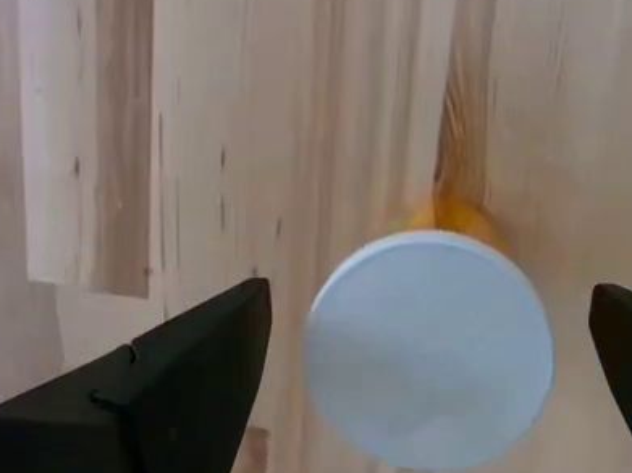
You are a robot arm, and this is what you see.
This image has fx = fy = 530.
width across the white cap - 4 cm
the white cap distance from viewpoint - 9 cm
